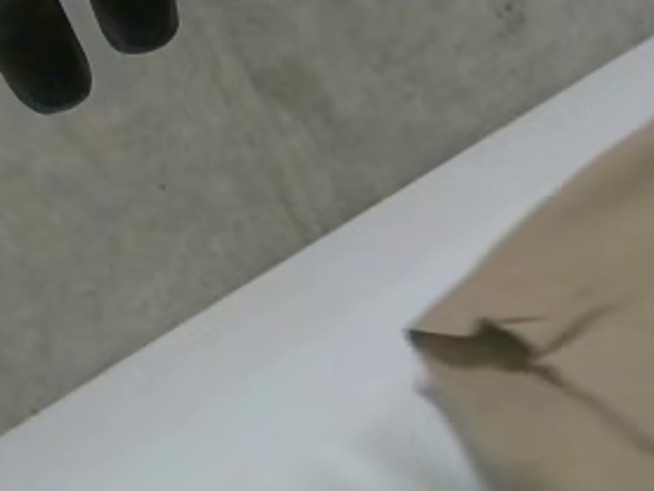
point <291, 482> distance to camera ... 397 mm
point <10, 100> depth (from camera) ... 602 mm
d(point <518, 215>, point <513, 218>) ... 3 mm
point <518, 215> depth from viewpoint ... 529 mm
